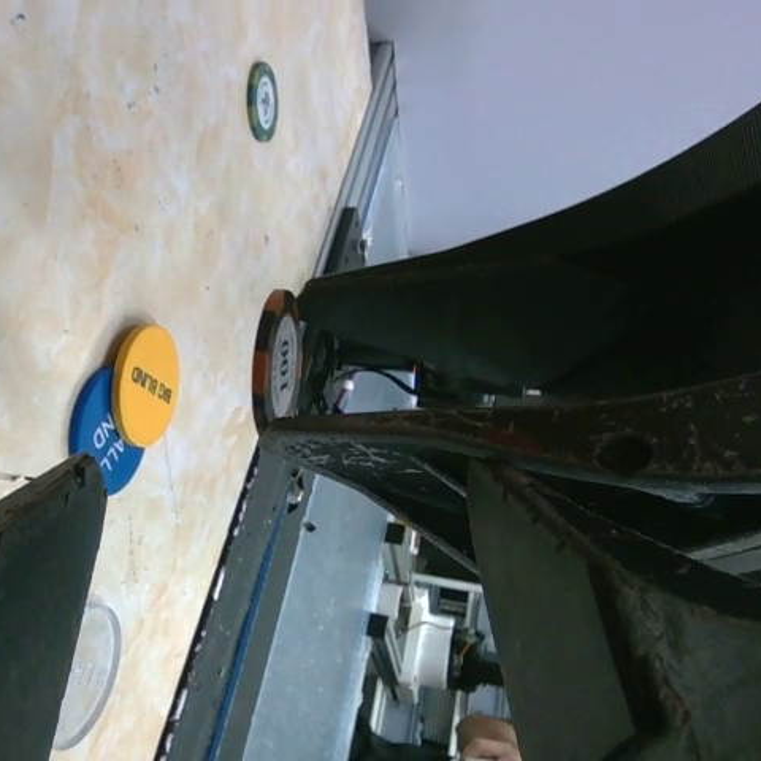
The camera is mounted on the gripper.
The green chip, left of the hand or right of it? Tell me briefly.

Pretty sure it's left.

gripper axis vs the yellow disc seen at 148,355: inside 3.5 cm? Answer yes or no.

No

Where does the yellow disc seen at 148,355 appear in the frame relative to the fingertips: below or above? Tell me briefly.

In the frame, the yellow disc seen at 148,355 is above the fingertips.

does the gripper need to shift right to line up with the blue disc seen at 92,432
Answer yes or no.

No

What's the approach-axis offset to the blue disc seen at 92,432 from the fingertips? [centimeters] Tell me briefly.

5.8 cm forward.

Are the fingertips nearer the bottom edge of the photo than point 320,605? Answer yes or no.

No.

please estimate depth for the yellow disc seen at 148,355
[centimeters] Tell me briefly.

Maybe 26.3 cm.

